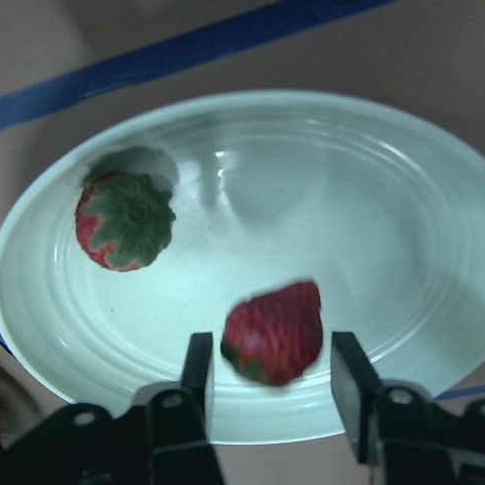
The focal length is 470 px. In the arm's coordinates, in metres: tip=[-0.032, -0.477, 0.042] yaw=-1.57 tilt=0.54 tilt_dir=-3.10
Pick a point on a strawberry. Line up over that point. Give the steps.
Strawberry: pixel (271, 341)
Where the gripper would land: (274, 355)
Gap right in the image ≈ -0.001 m
Gap up in the image ≈ 0.015 m
Image right, in the arm's axes = (cos(yaw), sin(yaw)) = (cos(-1.57), sin(-1.57)) = (0.001, -1.000)
Image up, in the arm's axes = (-sin(yaw), cos(yaw)) = (1.000, 0.001)
Move = gap right × image right + gap up × image up = -0.001 × (0.001, -1.000) + 0.015 × (1.000, 0.001) = (0.015, 0.001) m
New position = tip + move = (-0.032, -0.477) + (0.015, 0.001) = (-0.017, -0.476) m
Length of the move = √(0.015² + 0.001²) = 0.015 m
Lined up already (within 0.02 m)? 0.015 < 0.02, so yes
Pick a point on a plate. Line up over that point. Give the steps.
Plate: pixel (344, 192)
Where the gripper would land: (274, 355)
Gap right in the image ≈ 0.026 m
Gap up in the image ≈ 0.038 m
Image right, in the arm's axes = (cos(yaw), sin(yaw)) = (cos(-1.57), sin(-1.57)) = (0.001, -1.000)
Image up, in the arm's axes = (-sin(yaw), cos(yaw)) = (1.000, 0.001)
Move = gap right × image right + gap up × image up = 0.026 × (0.001, -1.000) + 0.038 × (1.000, 0.001) = (0.038, -0.026) m
New position = tip + move = (-0.032, -0.477) + (0.038, -0.026) = (0.006, -0.503) m
Length of the move = √(0.038² + (-0.026)²) = 0.046 m
Lined up already (within 0.02 m)? 0.046 ≥ 0.02, so no
